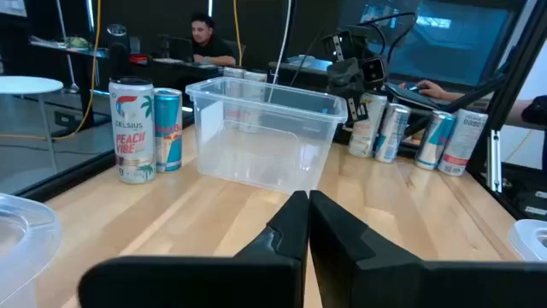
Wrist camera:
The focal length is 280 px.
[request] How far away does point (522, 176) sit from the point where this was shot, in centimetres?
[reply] 67.8
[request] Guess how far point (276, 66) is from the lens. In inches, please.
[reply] 42.6
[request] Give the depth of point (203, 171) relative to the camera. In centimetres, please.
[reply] 49.3
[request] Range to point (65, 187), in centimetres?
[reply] 38.7
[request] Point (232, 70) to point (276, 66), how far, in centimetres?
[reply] 43.9
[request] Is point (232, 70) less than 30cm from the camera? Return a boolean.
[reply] False
